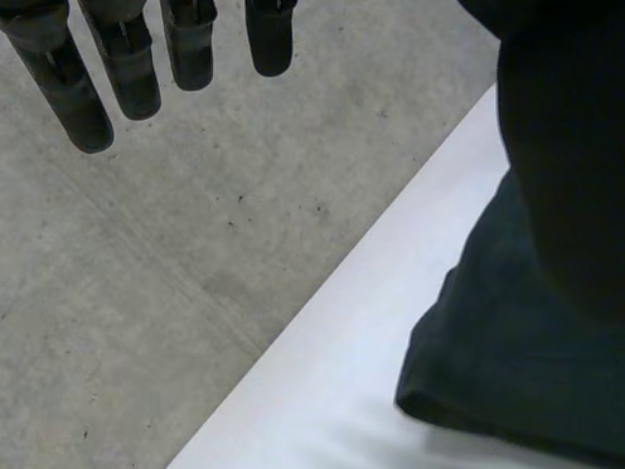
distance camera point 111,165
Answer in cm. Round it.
61
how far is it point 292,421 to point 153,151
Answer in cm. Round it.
39
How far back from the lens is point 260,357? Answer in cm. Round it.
65
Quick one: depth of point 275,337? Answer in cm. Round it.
67
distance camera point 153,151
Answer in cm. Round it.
64
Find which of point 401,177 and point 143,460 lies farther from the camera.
point 401,177
